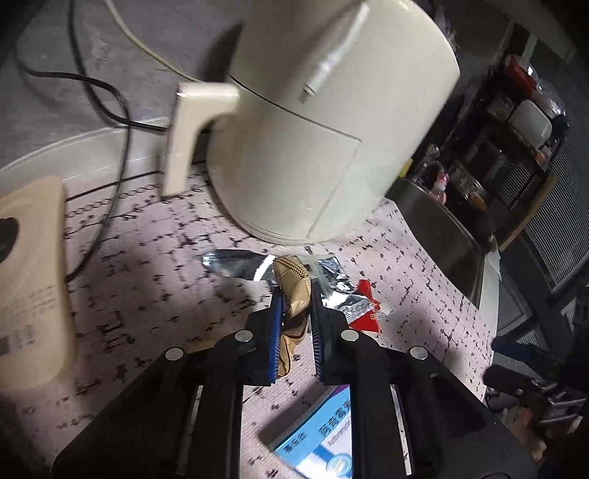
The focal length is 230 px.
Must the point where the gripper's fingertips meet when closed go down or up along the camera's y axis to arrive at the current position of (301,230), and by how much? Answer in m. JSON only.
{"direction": "up", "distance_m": 0.040}

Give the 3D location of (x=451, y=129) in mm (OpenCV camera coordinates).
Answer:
(510, -343, 544)

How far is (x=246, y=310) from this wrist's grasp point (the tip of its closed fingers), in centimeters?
7.1

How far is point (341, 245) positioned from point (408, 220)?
25.3 cm

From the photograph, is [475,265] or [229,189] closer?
[229,189]

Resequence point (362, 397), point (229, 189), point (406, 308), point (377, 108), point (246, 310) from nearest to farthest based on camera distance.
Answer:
1. point (362, 397)
2. point (377, 108)
3. point (246, 310)
4. point (229, 189)
5. point (406, 308)

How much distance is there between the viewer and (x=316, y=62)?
4.29 inches

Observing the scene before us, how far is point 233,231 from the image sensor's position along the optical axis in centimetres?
23.0

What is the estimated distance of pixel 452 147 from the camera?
0.606 meters

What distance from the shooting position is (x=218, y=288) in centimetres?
18.4

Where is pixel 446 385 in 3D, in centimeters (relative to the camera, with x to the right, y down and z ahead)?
(4.4, 4.3, 4.4)

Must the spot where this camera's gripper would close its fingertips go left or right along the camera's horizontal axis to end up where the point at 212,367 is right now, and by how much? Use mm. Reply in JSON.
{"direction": "left", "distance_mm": 24}

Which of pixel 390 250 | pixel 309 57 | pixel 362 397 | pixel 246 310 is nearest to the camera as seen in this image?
pixel 362 397

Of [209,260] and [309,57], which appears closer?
[309,57]

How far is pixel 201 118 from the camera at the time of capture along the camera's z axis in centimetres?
15.7

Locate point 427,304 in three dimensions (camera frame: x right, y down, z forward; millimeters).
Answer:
(185, 96, 265)

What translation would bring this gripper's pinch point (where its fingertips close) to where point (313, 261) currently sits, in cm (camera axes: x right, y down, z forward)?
(1.7, -1.3, 6.2)

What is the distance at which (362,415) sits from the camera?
3.9 centimetres

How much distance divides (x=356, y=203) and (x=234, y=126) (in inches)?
5.41

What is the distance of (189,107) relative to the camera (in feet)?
0.466

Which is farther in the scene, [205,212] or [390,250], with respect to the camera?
[390,250]

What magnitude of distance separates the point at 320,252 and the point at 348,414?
17.0cm

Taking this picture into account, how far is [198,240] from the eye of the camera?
8.12 inches

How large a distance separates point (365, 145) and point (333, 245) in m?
0.135

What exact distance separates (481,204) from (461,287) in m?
0.335

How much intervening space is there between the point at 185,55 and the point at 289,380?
14.39 inches

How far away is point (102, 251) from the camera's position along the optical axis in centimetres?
15.6
